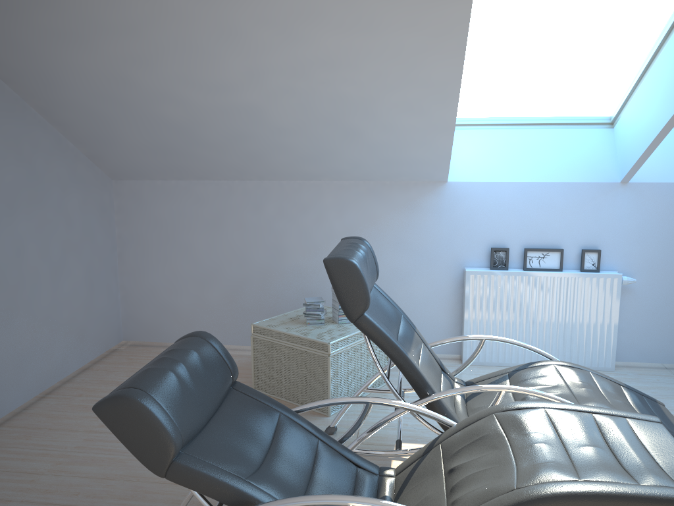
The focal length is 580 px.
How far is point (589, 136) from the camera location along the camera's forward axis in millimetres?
4737

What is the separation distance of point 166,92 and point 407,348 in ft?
7.29

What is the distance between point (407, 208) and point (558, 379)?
206 cm

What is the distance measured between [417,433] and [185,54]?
105 inches

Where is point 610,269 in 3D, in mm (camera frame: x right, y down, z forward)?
(2192, 135, 4678)

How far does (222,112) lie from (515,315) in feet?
9.03

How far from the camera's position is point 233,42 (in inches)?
127

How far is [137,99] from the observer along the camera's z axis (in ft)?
12.6

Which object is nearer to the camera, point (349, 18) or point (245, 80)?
point (349, 18)

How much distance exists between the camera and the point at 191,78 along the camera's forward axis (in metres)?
3.58

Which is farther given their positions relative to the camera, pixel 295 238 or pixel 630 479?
pixel 295 238

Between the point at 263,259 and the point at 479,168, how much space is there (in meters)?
1.96

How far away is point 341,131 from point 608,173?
7.16 feet

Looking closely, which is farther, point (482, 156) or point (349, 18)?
point (482, 156)

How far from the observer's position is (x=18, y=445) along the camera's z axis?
11.5 feet

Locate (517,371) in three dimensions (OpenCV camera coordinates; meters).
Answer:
(1.03, 0.67, 3.33)

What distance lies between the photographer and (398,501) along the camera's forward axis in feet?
7.65

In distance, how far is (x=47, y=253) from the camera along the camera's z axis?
13.9 ft

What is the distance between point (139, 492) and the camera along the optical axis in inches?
119

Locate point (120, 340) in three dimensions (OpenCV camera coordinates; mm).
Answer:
(-1971, 793, 5305)

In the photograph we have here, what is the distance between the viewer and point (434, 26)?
9.87 feet

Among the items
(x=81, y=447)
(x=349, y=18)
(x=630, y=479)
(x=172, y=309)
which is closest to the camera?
(x=630, y=479)

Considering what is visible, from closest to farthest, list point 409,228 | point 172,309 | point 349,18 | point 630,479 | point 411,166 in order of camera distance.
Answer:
point 630,479 → point 349,18 → point 411,166 → point 409,228 → point 172,309
